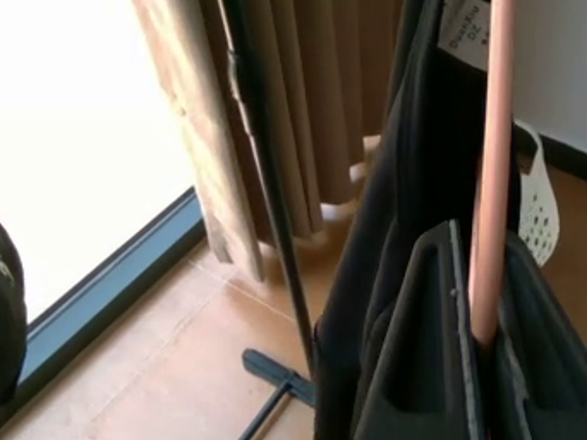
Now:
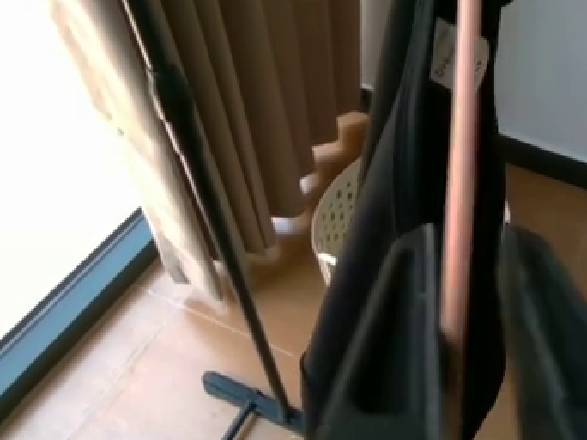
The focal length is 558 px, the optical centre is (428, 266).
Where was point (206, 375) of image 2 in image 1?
[246, 352]
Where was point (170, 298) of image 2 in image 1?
[217, 274]
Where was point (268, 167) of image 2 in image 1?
[322, 154]
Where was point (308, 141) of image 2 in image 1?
[360, 132]
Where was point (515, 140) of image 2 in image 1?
[569, 146]
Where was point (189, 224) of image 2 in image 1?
[240, 206]
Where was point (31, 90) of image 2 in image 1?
[107, 63]
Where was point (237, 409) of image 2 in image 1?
[273, 388]
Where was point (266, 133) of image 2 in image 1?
[325, 121]
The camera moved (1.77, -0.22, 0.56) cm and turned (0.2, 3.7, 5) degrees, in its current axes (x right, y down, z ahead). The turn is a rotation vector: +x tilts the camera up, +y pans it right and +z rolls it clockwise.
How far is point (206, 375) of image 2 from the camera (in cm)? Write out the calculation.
Same point in image 1: (246, 352)
Lens distortion: small
With the camera's turn undone = (246, 352) rotated by (-0.2, -3.7, -5) degrees = (214, 374)
Shift in x = 214 − 206 = 8 px, too small to triangulate
Depth ≈ 119.8 cm
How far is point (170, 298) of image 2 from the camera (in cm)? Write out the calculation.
Same point in image 1: (217, 274)
Lens distortion: small
With the camera's turn undone = (217, 274) rotated by (-0.2, -3.7, -5) degrees = (176, 297)
Shift in x = 176 − 170 = 6 px, too small to triangulate
Depth ≈ 134.5 cm
